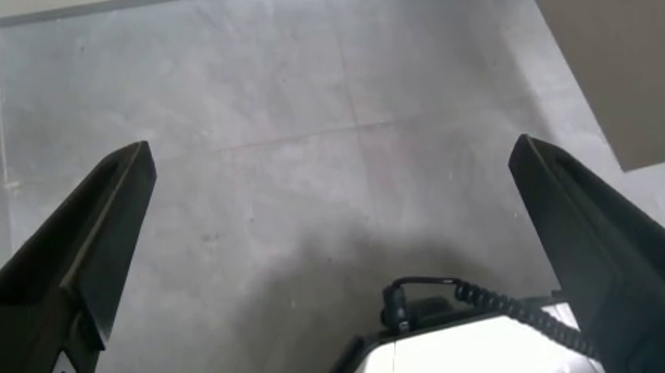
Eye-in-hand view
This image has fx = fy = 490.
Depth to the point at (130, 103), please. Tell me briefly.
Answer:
Measured from the camera, the point at (130, 103) is 74 cm away.
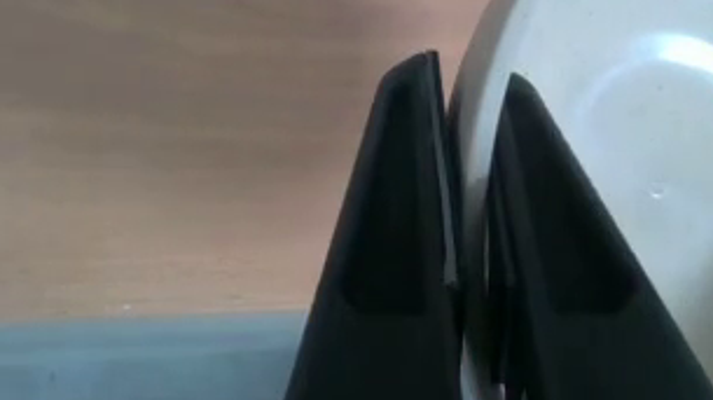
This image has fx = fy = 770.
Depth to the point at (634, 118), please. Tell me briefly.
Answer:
Measured from the camera, the point at (634, 118) is 15 cm away.
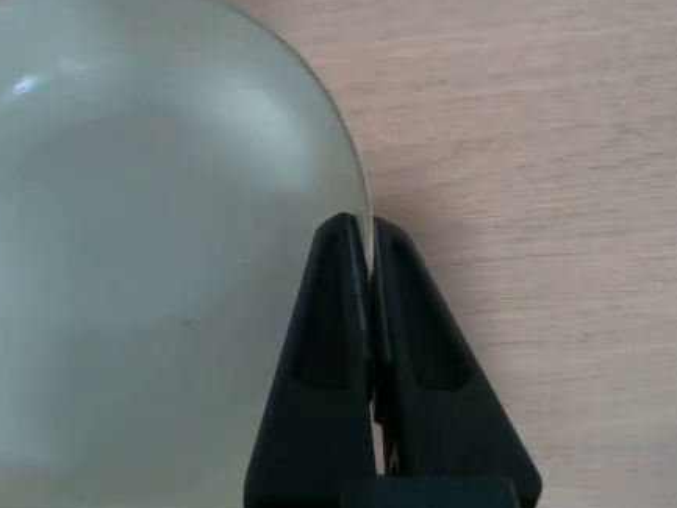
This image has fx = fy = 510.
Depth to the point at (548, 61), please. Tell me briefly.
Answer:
Measured from the camera, the point at (548, 61) is 15 cm away.
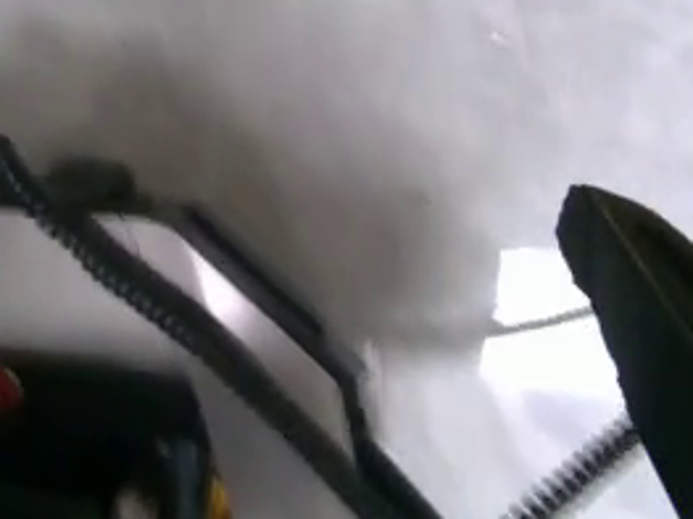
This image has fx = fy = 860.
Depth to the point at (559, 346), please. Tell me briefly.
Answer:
Measured from the camera, the point at (559, 346) is 76 cm away.
